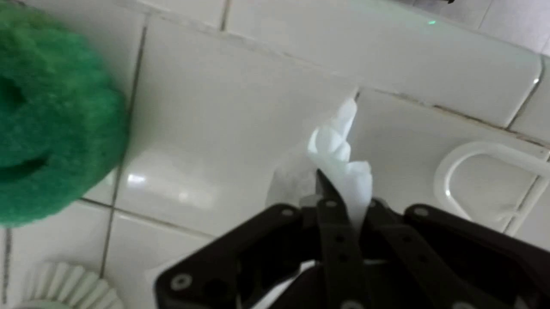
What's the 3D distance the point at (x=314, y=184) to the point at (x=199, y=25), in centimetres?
approx. 9.9cm
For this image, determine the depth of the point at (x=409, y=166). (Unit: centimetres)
approx. 17.4cm
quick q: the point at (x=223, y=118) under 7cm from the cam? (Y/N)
N
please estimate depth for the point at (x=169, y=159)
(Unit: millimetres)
approx. 175mm
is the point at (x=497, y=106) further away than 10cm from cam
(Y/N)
Y
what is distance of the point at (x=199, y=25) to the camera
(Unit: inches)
approx. 6.1in
